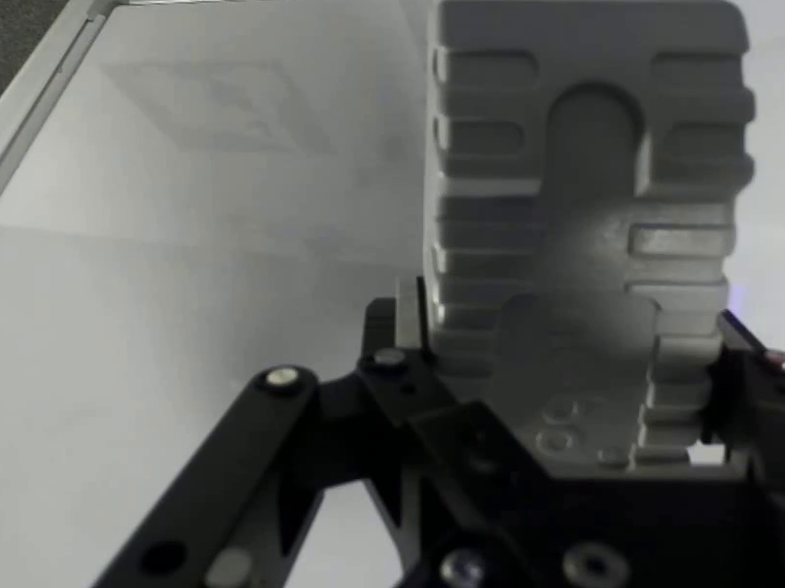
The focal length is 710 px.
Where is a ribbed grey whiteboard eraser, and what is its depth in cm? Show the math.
Location: (589, 98)
Endpoints: (425, 224), (733, 232)
Apparent size = sqrt((733 - 425)^2 + (232 - 224)^2) = 308 px
Actual size: about 5.5 cm
Depth = focal length * actual size / apparent size = 710 * 5.5 / 308 = 12.7 cm
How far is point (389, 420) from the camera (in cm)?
10.9
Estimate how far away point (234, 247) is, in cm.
47.6
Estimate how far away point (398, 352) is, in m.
0.12
